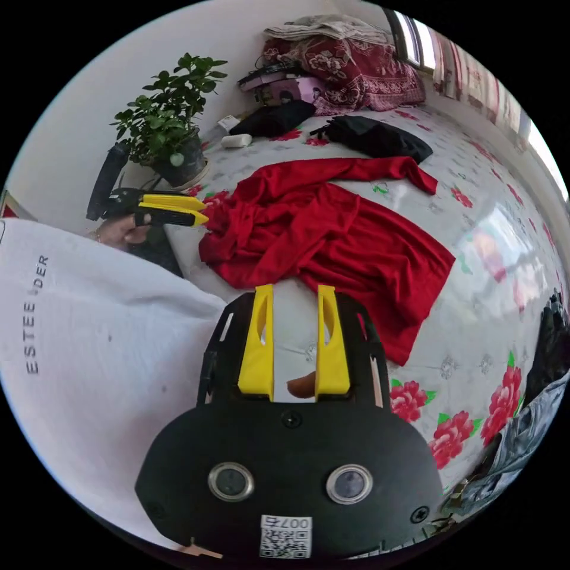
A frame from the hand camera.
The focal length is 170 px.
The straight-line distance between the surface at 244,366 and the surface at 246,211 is 31.9 centimetres.
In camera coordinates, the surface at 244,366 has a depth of 6.7 centimetres.
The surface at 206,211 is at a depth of 39.9 centimetres.
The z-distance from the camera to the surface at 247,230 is 30.5 centimetres.
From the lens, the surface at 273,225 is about 32.2 centimetres away.
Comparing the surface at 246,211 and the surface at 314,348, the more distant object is the surface at 246,211.
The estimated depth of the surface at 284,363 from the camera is 23.9 centimetres.
